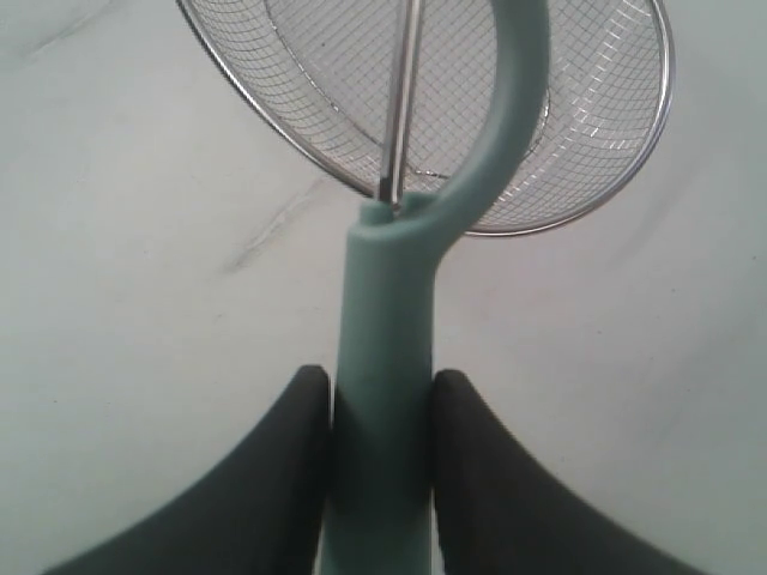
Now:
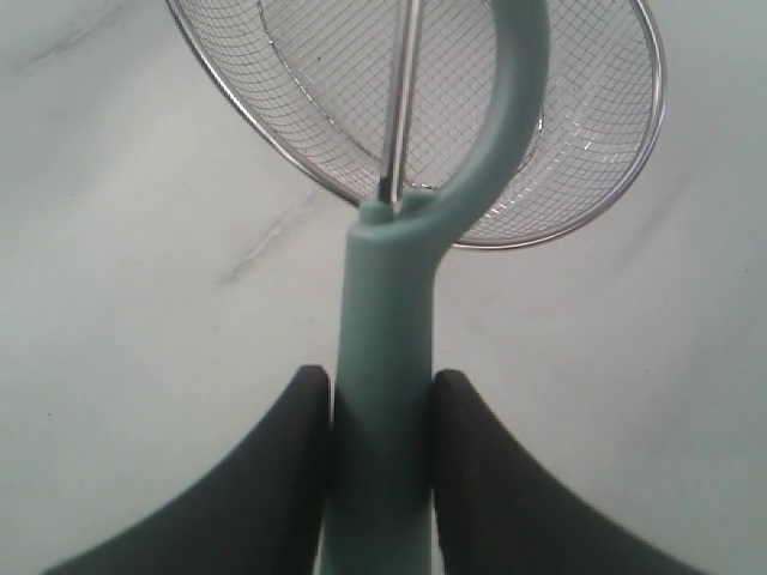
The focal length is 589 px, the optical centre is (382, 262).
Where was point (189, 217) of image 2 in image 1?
[194, 204]
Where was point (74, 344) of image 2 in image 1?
[80, 331]
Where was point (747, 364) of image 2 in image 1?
[753, 352]
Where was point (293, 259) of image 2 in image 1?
[297, 247]
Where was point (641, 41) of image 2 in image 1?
[650, 26]
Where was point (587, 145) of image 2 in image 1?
[594, 132]
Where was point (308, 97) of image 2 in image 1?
[312, 84]
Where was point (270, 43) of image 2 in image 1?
[274, 29]
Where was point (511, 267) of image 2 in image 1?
[516, 255]
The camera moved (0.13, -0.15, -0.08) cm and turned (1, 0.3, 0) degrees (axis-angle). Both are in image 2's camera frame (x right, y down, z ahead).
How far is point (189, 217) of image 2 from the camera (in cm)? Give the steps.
In image 1: (194, 204)
Lens distortion: small
Corrected for the turn = (194, 204) rotated by (-1, -0.3, 0) degrees = (191, 214)
Disparity in y = 214 − 217 = -3 px, too small to triangulate
Estimated depth ≈ 35.7 cm
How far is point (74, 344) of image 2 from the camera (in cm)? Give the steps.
In image 1: (80, 331)
Lens distortion: small
Corrected for the turn = (80, 331) rotated by (-1, -0.3, 0) degrees = (75, 342)
Disparity in y = 342 − 344 = -2 px, too small to triangulate
Estimated depth ≈ 34.4 cm
